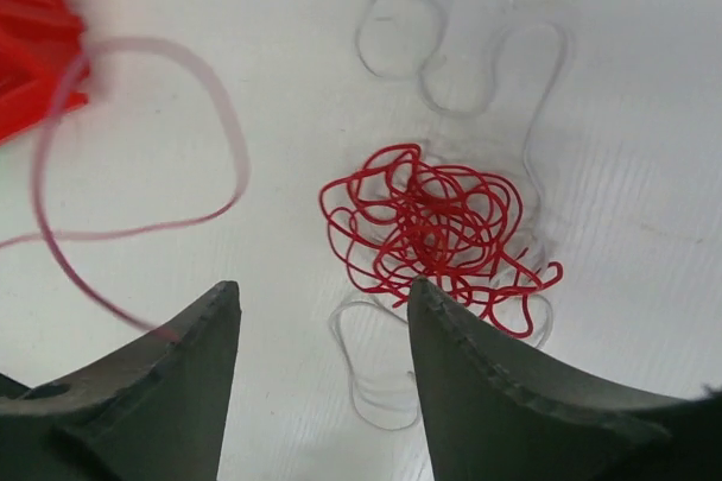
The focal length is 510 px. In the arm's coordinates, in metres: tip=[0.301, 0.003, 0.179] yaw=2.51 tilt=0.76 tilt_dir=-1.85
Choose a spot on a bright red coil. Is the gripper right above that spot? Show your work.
Bright red coil: at (432, 214)
Going straight down, the gripper lands at: (413, 213)
Error right in the picture ≈ 0.011 m
Error up in the picture ≈ 0.000 m
Picture right, in the arm's axes = (cos(yaw), sin(yaw)) = (cos(2.51), sin(2.51)) = (-0.807, 0.590)
Picture up, in the arm's axes = (-sin(yaw), cos(yaw)) = (-0.590, -0.807)
Move = error right × picture right + error up × picture up = 0.011 × (-0.807, 0.590) + 0.000 × (-0.590, -0.807) = (-0.009, 0.006) m
New position = tip + move = (0.301, 0.003) + (-0.009, 0.006) = (0.292, 0.009) m
Length of the move = √((-0.009)² + 0.006²) = 0.011 m
Lined up (within 0.02 m)? 0.011 < 0.02, so yes
